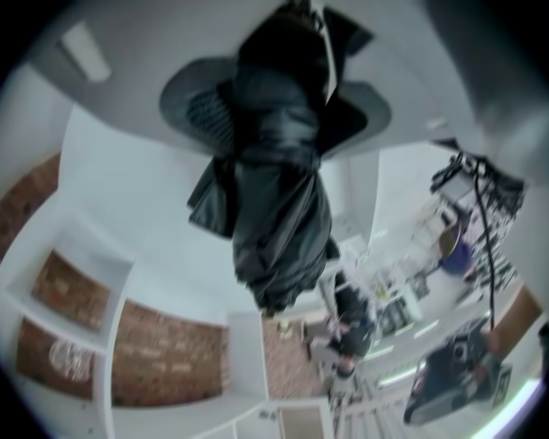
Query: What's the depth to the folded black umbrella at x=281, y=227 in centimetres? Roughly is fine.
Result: 9
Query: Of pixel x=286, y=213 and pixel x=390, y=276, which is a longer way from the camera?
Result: pixel x=390, y=276
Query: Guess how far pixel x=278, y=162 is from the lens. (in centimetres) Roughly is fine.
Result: 9
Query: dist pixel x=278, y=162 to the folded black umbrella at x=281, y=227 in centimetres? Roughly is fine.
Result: 4
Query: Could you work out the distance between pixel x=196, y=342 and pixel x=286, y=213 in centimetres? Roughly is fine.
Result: 93
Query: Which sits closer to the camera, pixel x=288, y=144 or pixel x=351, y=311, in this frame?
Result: pixel x=288, y=144
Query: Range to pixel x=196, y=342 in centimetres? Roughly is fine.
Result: 53
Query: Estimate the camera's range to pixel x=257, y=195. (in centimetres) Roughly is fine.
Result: 9
